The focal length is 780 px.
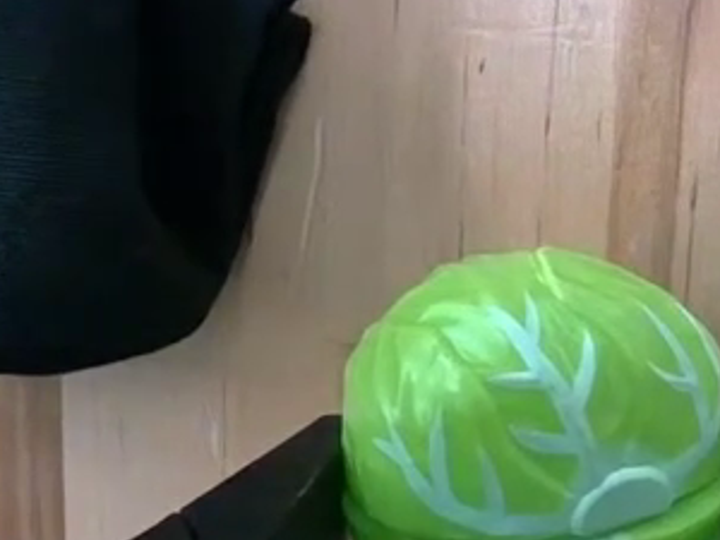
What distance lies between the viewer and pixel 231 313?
122 millimetres

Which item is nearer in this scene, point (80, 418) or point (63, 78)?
point (63, 78)

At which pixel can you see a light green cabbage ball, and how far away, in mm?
(536, 454), 74 mm

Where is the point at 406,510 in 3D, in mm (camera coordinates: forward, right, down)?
(78, 5, 24)

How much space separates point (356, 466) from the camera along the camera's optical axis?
0.083 m

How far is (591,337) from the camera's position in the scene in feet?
0.248

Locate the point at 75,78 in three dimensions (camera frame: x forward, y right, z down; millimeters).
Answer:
(97, -32, -22)

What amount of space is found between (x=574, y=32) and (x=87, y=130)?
0.064 meters

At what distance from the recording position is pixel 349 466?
87 millimetres

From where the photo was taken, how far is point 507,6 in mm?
109

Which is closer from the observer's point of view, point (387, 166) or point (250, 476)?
point (250, 476)

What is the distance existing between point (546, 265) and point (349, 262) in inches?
1.55

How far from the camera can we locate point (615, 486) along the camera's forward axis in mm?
74

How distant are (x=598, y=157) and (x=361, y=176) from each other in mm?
34

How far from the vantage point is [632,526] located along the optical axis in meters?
0.075

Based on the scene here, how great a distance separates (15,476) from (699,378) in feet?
0.357

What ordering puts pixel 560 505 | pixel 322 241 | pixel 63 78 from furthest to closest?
1. pixel 322 241
2. pixel 63 78
3. pixel 560 505

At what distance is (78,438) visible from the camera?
130 mm
